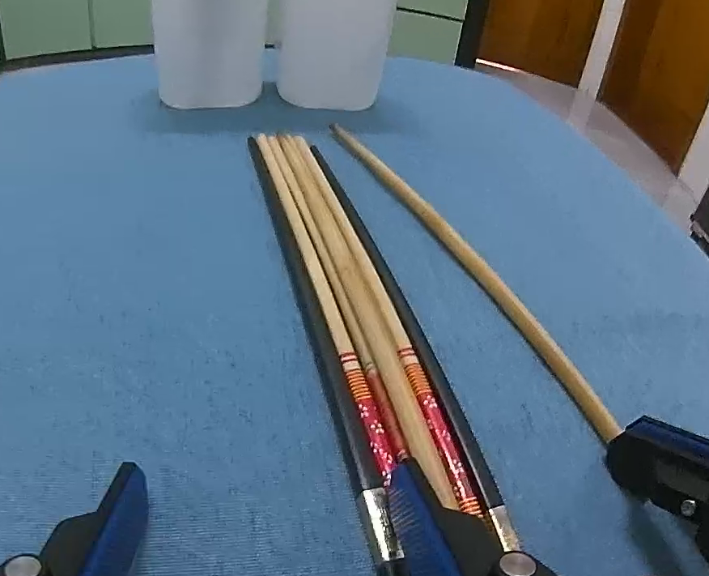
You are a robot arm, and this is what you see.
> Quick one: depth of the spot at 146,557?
10.1cm
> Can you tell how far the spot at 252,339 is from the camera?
15.9cm
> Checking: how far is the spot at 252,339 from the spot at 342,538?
7.1cm
